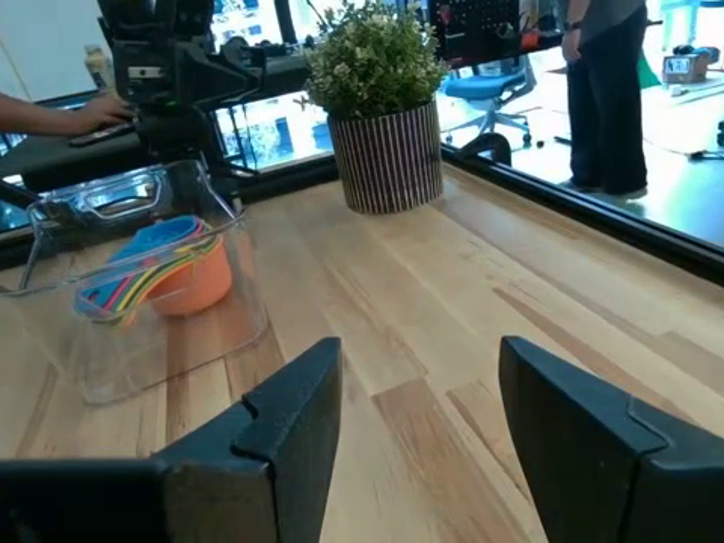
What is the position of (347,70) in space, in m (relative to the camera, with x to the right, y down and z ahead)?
(-0.014, -0.212, 0.514)

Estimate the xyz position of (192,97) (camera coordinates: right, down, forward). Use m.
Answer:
(-0.177, -0.183, 0.518)

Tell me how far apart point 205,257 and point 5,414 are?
19.0 cm

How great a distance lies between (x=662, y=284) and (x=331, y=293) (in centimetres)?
27.6

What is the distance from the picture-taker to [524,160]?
11.152 ft

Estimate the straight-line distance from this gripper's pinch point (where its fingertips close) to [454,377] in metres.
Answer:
0.227

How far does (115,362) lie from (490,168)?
1.602 feet

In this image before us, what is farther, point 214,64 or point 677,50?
point 677,50

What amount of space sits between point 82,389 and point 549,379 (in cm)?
37.6

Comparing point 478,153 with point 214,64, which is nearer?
point 214,64

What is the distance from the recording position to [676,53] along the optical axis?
4113mm

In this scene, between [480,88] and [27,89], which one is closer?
[27,89]

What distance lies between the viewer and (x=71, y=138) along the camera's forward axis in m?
1.072

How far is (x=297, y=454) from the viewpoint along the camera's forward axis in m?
0.067

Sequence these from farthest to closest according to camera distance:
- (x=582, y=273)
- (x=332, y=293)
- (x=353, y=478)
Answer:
(x=332, y=293) > (x=582, y=273) > (x=353, y=478)

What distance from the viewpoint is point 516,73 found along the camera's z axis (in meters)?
3.880

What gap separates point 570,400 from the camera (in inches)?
2.89

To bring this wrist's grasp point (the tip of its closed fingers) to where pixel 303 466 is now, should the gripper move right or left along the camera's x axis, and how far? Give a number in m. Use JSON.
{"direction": "left", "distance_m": 0.023}

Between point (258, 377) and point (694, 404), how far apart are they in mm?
281

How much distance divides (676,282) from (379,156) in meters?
0.329

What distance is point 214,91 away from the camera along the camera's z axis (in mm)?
510

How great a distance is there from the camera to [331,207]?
2.138 feet

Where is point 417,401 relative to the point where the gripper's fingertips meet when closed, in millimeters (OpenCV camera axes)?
(21, 65, 203)

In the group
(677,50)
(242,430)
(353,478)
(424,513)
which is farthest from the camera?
(677,50)

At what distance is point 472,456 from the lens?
26.8cm

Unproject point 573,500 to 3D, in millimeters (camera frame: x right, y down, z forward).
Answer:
(33, 35, 73)

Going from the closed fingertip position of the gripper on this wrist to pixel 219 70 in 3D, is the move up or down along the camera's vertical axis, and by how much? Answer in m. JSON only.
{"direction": "up", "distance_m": 0.223}
